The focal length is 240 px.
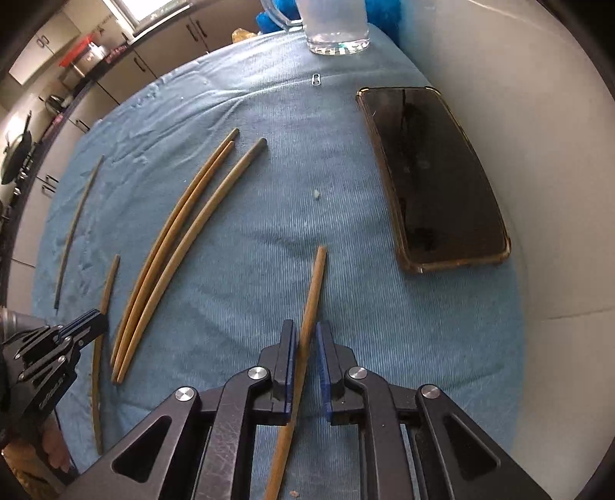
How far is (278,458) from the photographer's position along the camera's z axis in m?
0.102

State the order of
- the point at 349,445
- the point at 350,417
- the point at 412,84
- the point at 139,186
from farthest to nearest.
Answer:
the point at 139,186, the point at 412,84, the point at 349,445, the point at 350,417

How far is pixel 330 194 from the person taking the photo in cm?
14.5

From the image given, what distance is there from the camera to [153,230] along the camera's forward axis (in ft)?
0.553

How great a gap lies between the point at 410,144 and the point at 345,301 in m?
0.114

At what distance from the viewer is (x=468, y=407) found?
0.094 m

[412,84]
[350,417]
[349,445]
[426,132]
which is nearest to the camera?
[350,417]

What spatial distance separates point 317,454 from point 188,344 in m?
0.108

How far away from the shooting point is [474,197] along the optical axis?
116mm

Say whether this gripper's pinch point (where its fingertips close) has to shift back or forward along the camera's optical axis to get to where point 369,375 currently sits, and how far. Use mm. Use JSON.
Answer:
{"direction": "back", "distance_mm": 51}

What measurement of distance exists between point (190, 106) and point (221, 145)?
0.374 ft

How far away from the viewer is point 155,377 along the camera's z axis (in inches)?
5.42

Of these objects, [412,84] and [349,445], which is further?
[412,84]

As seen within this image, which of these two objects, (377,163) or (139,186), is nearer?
(377,163)

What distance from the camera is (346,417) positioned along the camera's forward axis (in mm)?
65

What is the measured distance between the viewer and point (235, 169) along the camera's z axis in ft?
0.522

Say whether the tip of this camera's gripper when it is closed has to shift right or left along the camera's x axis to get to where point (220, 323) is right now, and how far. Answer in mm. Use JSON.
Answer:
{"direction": "left", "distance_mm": 52}

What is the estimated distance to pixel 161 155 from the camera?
0.632 feet

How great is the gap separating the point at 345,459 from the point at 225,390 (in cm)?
9.4

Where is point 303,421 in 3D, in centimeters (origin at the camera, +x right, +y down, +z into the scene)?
(0.0, 8.9, 11.3)

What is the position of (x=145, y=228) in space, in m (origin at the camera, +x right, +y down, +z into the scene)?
(-0.138, -0.032, 0.172)

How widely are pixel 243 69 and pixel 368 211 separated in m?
0.247

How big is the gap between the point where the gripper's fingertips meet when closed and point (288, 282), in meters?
0.030

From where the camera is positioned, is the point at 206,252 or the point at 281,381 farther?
the point at 206,252

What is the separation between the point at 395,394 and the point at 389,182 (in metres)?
0.118

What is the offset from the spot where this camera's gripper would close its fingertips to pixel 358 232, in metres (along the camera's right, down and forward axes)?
(0.032, -0.056, 0.007)

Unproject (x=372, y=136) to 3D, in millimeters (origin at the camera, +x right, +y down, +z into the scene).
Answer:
(49, -91, 145)
